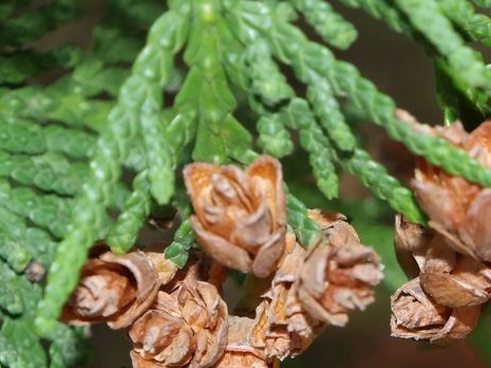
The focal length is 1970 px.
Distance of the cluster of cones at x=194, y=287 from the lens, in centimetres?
Approx. 14.5cm.
